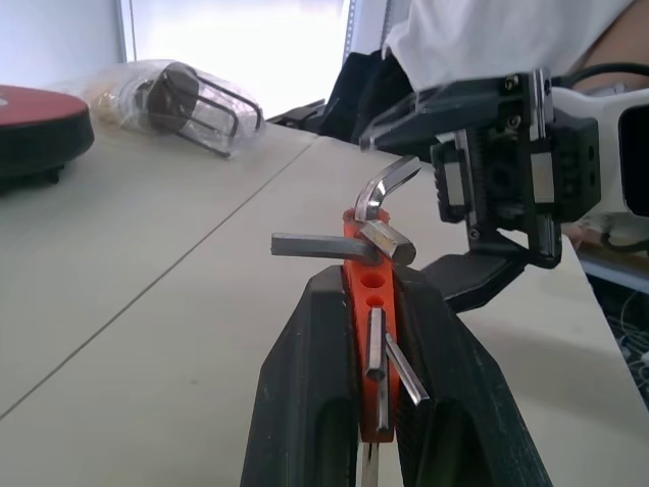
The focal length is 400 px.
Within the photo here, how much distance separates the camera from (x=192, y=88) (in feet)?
1.704

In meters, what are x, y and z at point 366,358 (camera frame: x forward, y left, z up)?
(0.066, -0.007, -0.019)

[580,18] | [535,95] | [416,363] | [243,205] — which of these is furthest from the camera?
[580,18]

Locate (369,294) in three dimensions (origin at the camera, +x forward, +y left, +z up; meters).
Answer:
(0.077, -0.009, -0.010)

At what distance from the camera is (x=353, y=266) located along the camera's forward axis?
0.274ft

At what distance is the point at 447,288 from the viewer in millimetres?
158

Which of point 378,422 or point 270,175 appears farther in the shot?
point 270,175

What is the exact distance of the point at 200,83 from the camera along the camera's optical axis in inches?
20.84

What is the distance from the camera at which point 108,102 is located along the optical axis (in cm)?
52.8

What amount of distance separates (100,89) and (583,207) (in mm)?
584

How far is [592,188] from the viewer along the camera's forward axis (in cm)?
14.7

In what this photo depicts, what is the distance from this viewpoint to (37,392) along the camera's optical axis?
21.4cm

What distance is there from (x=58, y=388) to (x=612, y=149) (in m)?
0.287

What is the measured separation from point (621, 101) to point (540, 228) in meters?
0.053

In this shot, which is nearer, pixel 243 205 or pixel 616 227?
pixel 616 227

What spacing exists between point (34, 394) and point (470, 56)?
0.668 metres

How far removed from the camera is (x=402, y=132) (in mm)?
131

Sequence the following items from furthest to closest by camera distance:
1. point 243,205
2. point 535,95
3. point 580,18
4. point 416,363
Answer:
point 580,18
point 243,205
point 535,95
point 416,363

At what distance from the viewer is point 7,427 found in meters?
0.197

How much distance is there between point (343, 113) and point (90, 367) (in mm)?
649

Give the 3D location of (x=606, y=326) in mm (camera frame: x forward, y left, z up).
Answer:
(369, -264, -78)

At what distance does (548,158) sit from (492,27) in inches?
21.76

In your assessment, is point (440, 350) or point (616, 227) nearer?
point (440, 350)
